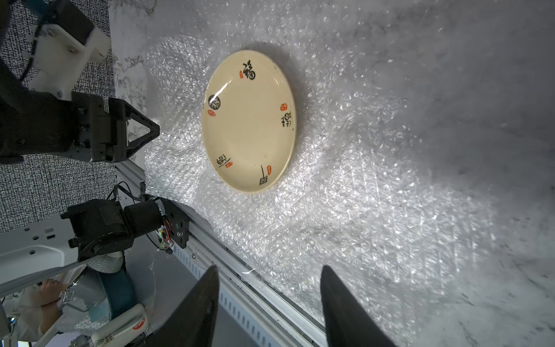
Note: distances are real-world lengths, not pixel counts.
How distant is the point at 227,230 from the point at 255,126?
0.538 ft

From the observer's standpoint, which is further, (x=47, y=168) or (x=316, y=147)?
(x=47, y=168)

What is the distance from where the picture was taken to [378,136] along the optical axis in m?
0.166

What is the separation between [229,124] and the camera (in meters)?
0.264

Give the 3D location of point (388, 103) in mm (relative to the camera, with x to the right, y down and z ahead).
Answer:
(96, -49, 159)

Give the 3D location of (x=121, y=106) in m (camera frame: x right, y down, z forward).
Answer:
(-0.165, -0.064, 0.216)

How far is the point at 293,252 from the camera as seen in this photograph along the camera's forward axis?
234 millimetres

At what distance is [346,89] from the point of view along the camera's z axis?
176 millimetres

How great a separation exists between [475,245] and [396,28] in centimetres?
16.0

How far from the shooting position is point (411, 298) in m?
0.166

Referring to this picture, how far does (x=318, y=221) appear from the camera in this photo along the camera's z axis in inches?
8.23

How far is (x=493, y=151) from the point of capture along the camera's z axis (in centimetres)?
12.7

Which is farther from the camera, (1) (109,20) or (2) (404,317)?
(1) (109,20)

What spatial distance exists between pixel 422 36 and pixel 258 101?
154mm

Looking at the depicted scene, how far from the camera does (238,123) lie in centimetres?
25.5

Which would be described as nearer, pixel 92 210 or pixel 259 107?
pixel 259 107

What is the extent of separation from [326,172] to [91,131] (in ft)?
0.792

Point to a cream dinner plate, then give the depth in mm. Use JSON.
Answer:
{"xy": [249, 120], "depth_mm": 244}
